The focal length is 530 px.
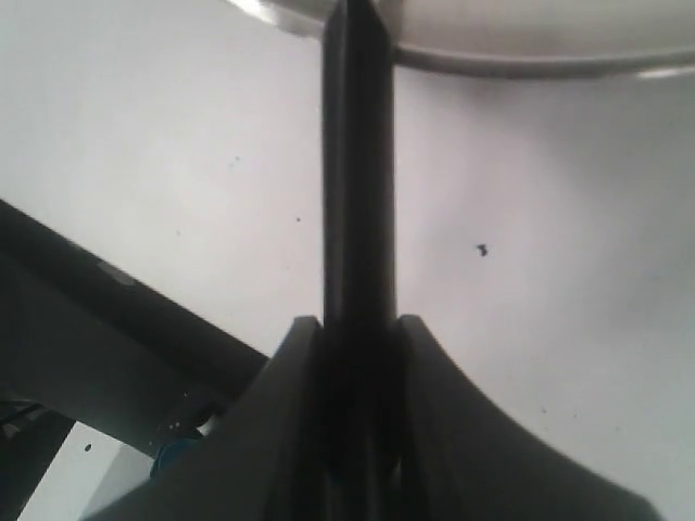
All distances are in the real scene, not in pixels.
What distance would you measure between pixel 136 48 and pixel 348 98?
0.065 m

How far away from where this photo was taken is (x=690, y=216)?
0.367 ft

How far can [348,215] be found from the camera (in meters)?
0.100

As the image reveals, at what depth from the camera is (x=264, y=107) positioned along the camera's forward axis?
5.17 inches

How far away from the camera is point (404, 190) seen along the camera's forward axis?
13.1 cm

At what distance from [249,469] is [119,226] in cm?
12.6

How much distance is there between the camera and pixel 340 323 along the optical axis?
99 millimetres

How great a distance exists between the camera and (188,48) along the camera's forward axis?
130 mm

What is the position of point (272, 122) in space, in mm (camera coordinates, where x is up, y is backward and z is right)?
(28, -133, -18)

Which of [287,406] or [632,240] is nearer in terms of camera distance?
[287,406]

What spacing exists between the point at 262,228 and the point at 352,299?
0.197 ft

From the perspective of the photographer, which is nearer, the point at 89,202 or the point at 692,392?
the point at 692,392

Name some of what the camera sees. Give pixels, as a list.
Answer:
- white bench (566, 272)

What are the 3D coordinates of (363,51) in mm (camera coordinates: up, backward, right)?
(36, -103, 3)

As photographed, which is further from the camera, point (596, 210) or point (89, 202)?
point (89, 202)

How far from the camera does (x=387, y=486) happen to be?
0.095 m

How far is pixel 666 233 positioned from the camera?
4.53 inches
